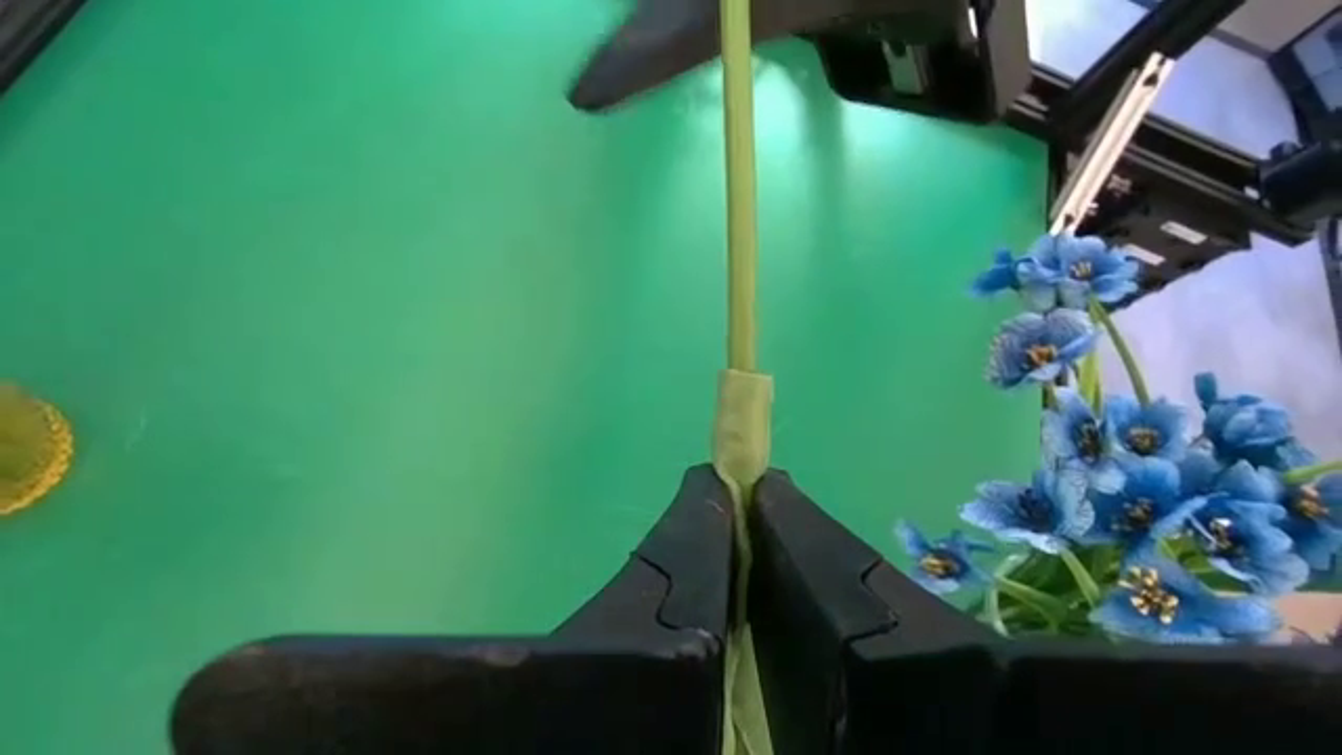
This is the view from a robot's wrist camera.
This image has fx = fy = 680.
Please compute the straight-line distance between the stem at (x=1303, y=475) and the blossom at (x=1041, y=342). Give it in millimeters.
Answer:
Straight-line distance, the stem at (x=1303, y=475) to the blossom at (x=1041, y=342): 75 millimeters.
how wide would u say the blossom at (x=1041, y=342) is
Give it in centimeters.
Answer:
The physical width of the blossom at (x=1041, y=342) comes out to 2.6 centimeters.
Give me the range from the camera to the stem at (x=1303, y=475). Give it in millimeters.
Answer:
Seen from the camera, the stem at (x=1303, y=475) lies at a depth of 179 millimeters.
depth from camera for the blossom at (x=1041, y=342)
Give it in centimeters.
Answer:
The blossom at (x=1041, y=342) lies at roughly 18.7 centimeters from the camera.
